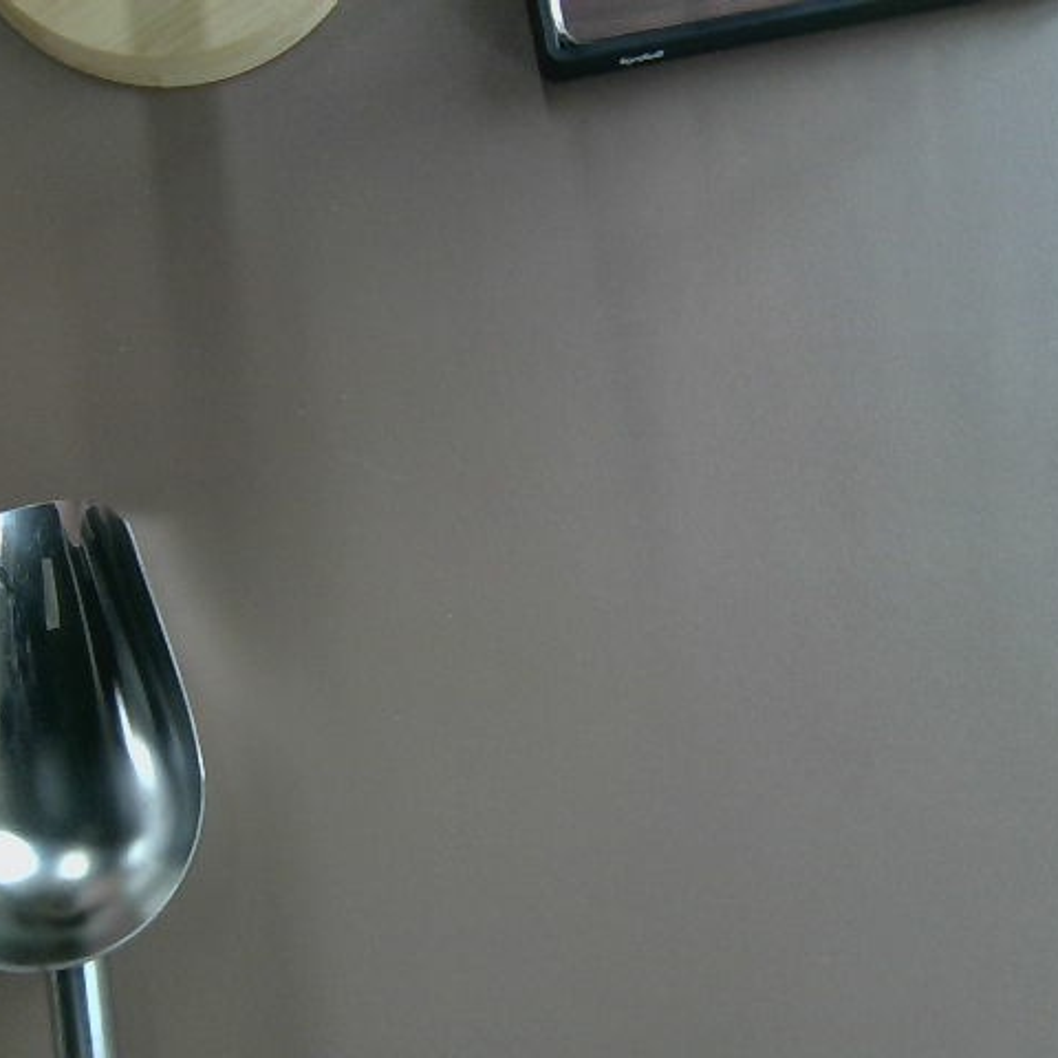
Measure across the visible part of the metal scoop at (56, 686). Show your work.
Physical size: about 14.7 cm
Opposite edges: (33, 968), (72, 504)
Apparent size = sqrt((72 - 33)^2 + (968 - 504)^2) = 466 px
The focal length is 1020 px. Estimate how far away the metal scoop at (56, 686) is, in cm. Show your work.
Depth = focal length * physical size / apparent size = 1020 * 14.7 / 466 = 32.2 cm
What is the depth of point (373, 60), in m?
0.36
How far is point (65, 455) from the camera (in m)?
0.35
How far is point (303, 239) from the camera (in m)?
0.36
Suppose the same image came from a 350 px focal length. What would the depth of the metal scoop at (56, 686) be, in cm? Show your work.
Depth = focal length * physical size / apparent size = 350 * 14.7 / 466 = 11.0 cm
